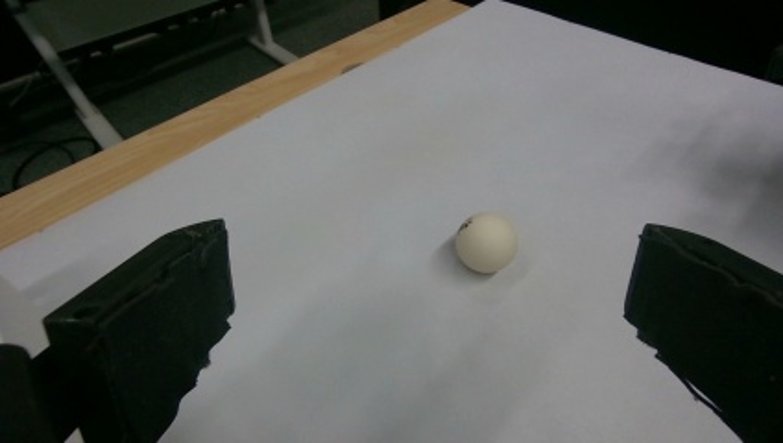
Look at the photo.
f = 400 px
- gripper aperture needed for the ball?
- Probably around 4 centimetres.
